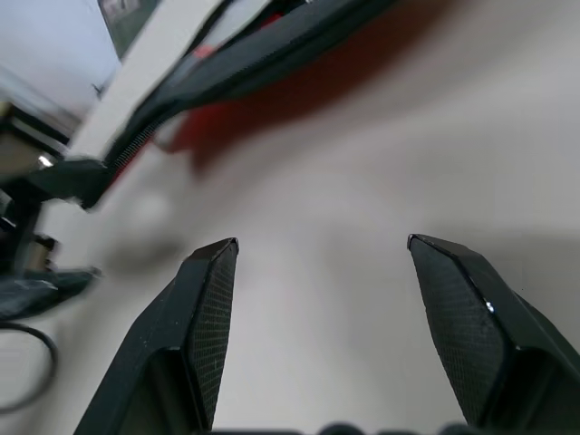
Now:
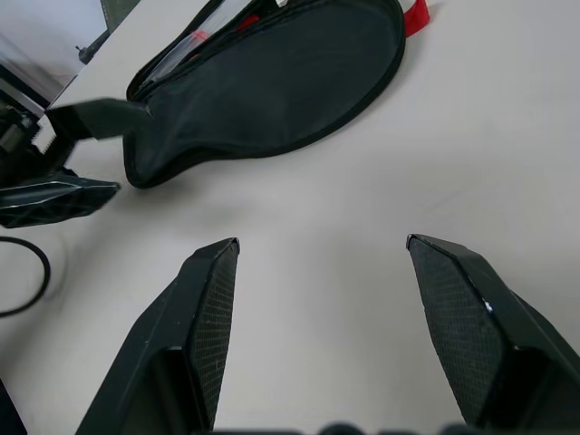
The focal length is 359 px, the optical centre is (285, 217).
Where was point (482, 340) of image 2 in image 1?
on the gripper
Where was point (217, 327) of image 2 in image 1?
on the gripper
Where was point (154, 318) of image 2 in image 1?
on the gripper
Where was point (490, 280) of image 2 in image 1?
on the gripper
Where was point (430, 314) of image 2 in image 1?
on the gripper
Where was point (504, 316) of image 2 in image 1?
on the gripper
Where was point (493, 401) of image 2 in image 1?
on the gripper
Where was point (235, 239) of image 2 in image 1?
on the gripper
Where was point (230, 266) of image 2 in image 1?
on the gripper
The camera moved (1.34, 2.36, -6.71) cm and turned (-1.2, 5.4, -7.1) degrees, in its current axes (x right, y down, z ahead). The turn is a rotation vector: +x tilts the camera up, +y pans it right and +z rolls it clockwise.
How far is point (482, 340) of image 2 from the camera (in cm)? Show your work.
Same point in image 1: it moves with the camera, so can't triangulate
Depth ≈ 6.6 cm
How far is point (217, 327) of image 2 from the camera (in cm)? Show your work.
Same point in image 1: it moves with the camera, so can't triangulate
Depth ≈ 7.6 cm
